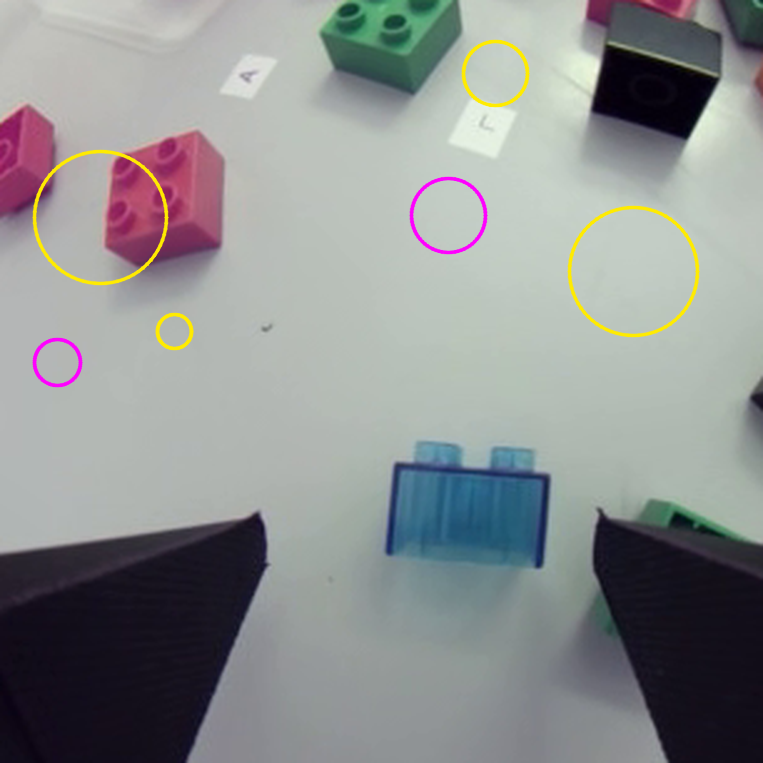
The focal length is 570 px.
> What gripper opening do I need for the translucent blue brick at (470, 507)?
1.9 centimeters.
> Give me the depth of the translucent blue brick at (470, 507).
10.8 centimeters.
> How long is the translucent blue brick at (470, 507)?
3.1 centimeters.
